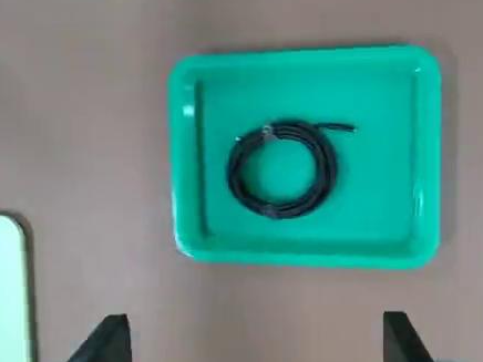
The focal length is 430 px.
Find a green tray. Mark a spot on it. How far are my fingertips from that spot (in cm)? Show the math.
Where the fingertips would meet: pixel (260, 314), depth ~ 15.6 cm
Green tray: pixel (428, 156), depth ~ 50.9 cm
Ahead = object depth - fingertip depth = 50.9 - 15.6 = 35.3 cm
Right of the fingertips ~ 18.0 cm
Down from the fingertips ~ -6.4 cm
Total distance = sqrt(ahead**2 + right**2 + down**2) = sqrt(35.3**2 + 18.0**2 + (-6.4)**2) = 40.1 cm
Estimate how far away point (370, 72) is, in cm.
52.8
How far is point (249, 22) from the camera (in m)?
0.55
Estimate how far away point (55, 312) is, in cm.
65.0
